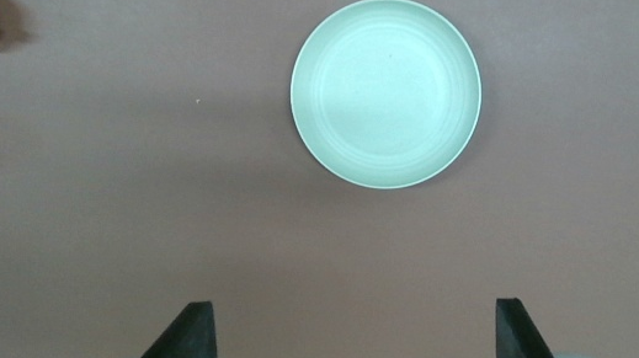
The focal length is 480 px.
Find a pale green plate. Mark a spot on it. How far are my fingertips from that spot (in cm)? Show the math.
Where the fingertips would meet: pixel (355, 309), depth ≈ 16.4 cm
Pale green plate: pixel (385, 79), depth ≈ 57.9 cm
Ahead = object depth - fingertip depth = 57.9 - 16.4 = 41.5 cm
Right of the fingertips ≈ 0.9 cm
Down from the fingertips ≈ -12.8 cm
Straight-line distance = √(ahead² + right² + down²) = √(41.5² + 0.9² + (-12.8)²) = 43.4 cm
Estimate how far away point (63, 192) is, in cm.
62.1
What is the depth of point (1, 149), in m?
0.617
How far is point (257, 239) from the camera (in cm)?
61.7
